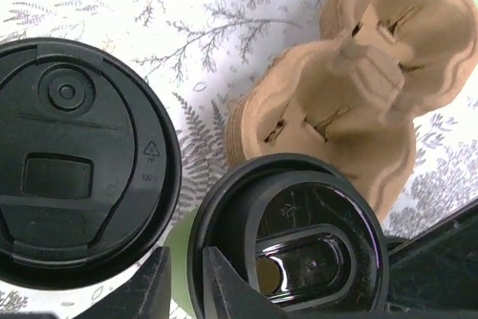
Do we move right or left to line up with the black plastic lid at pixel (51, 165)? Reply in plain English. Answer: Left.
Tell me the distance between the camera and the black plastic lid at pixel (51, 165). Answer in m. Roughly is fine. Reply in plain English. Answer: The black plastic lid at pixel (51, 165) sits about 0.13 m away.
